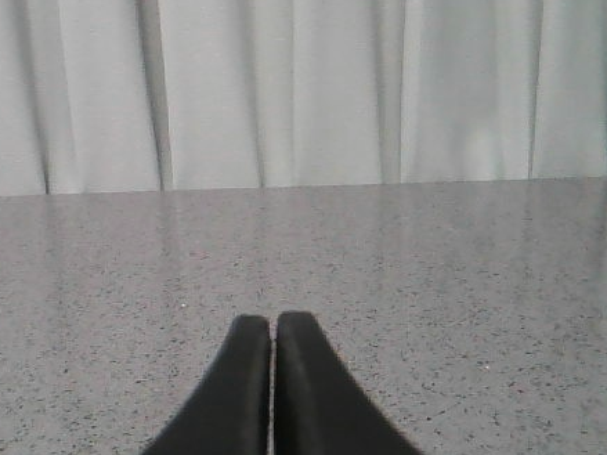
Roughly how far is the counter located at x=510, y=286 from pixel x=29, y=18 in the actual scene, in centimetres?
58.3 centimeters.

camera to pixel x=600, y=411 distance pls
Answer in centimetres.
36.7 centimeters.

